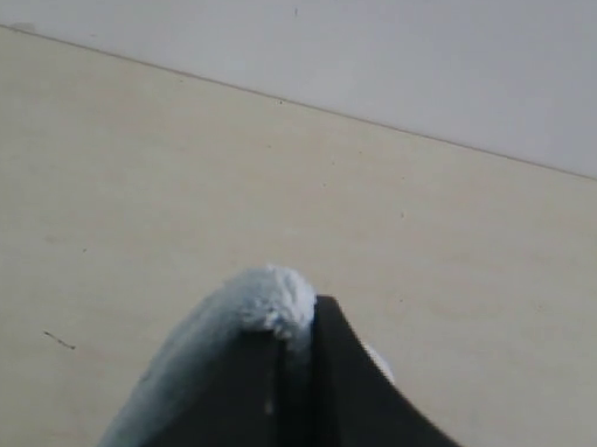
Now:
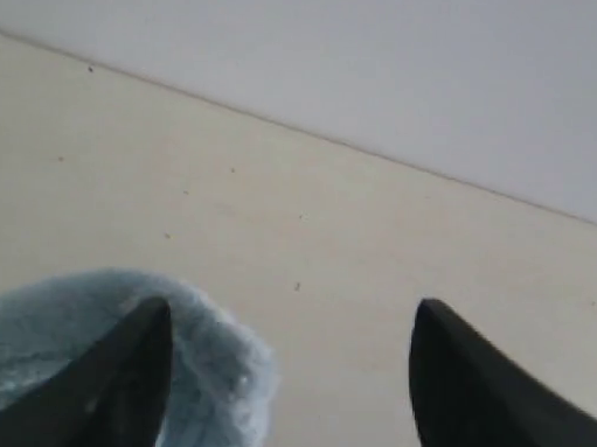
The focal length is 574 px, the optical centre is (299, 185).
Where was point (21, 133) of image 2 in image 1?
[253, 130]
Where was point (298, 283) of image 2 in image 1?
[406, 211]
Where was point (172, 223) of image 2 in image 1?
[330, 176]
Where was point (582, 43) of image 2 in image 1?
[558, 50]
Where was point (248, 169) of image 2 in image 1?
[373, 148]
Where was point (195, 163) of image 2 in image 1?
[342, 145]
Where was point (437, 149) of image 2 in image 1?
[497, 131]
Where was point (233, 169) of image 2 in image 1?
[364, 148]
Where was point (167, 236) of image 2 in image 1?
[328, 183]
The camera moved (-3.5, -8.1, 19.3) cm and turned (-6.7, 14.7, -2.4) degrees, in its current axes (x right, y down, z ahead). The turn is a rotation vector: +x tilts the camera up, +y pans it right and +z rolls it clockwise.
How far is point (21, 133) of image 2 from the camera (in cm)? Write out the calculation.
Same point in image 1: (253, 130)
Lens distortion: small
With the camera's turn undone = (253, 130) rotated by (6.7, -14.7, 2.4) degrees = (100, 50)
Shift in y = 50 - 133 = -83 px
Pixels from centre = 50 - 185 = -135 px
Depth = (focal length × move down - pixels from centre × move ahead) / shift = (574 × (-8.1) - (-135) × 19.3) / (-83) = (-4649.4 - (-2605.5)) / (-83) = -2043.9 / (-83) = 24.6 cm
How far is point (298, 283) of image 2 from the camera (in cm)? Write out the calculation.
Same point in image 1: (406, 211)
Lens distortion: small
With the camera's turn undone = (406, 211) rotated by (6.7, -14.7, 2.4) degrees = (258, 145)
Shift in y = 145 - 283 = -138 px
Pixels from centre = 145 - 185 = -40 px
Depth = (focal length × move down - pixels from centre × move ahead) / shift = (574 × (-8.1) - (-40) × 19.3) / (-138) = (-4649.4 - (-772)) / (-138) = -3877.4 / (-138) = 28.1 cm
